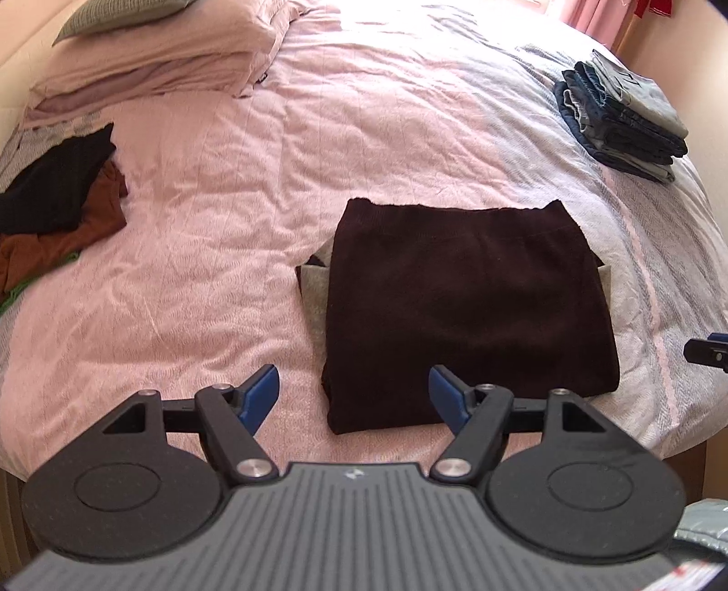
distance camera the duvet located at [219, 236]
About 43.1 centimeters.
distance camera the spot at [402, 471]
About 6.1 centimeters.
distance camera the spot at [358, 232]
About 40.9 centimeters.
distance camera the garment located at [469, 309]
About 36.9 centimeters.
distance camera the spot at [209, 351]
About 36.5 centimeters.
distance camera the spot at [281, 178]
About 48.6 centimeters.
